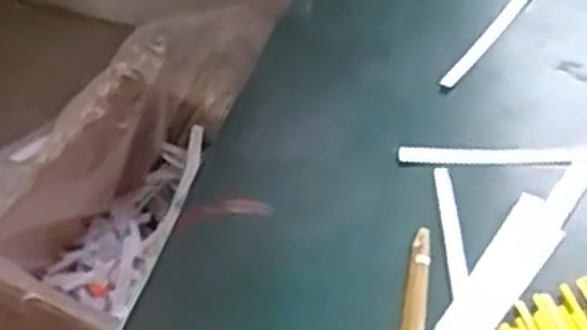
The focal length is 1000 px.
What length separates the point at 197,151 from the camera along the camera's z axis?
1210 mm

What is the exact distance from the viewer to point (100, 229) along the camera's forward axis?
47.99 inches

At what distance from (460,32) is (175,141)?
0.660 meters

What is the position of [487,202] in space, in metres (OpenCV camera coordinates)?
(0.106, 0.020, 0.542)

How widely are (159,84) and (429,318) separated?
745mm

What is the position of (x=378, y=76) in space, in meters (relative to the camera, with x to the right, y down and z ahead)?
(0.051, -0.053, 0.601)

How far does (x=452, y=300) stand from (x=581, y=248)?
0.076 metres

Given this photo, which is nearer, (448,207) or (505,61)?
(448,207)

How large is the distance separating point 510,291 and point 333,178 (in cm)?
11.9

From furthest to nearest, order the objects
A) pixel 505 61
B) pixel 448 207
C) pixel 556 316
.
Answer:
pixel 505 61
pixel 448 207
pixel 556 316

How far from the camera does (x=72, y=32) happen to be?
5.373ft

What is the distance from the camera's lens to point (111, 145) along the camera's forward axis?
1071 millimetres

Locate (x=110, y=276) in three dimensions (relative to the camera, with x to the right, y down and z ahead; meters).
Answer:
(-0.199, 0.123, 1.129)

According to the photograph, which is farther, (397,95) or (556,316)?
(397,95)

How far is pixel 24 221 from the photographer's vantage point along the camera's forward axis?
3.552 feet

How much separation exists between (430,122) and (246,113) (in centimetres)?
10.6

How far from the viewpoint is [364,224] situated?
54.1 centimetres

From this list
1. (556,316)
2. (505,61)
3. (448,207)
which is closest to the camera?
(556,316)

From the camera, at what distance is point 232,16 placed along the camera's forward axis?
114.7 cm

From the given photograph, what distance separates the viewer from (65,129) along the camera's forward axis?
1.036 meters

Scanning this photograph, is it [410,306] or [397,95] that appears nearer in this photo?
[410,306]

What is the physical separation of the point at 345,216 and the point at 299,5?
15.3 cm

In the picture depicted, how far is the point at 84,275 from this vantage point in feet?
3.734
